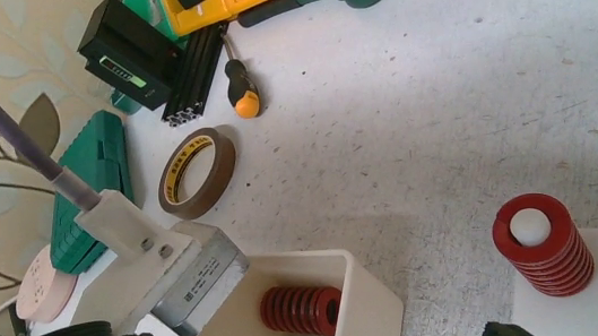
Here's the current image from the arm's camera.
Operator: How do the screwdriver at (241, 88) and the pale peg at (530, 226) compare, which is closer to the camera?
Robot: Should be the pale peg.
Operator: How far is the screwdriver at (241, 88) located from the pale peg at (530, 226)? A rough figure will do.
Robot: My estimate is 13 inches.
